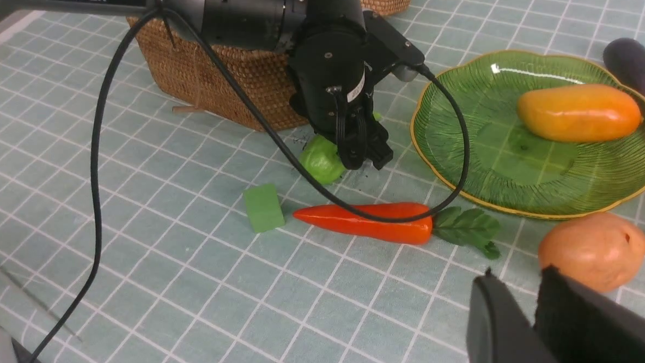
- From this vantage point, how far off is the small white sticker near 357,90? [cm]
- 41.5 cm
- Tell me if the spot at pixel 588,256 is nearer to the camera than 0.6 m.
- Yes
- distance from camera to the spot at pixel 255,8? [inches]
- 13.2 in
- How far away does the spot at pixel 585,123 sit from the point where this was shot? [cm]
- 50.5 cm
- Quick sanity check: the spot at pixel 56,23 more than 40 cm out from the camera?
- Yes
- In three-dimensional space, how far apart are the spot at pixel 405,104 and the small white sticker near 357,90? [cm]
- 23.1 cm
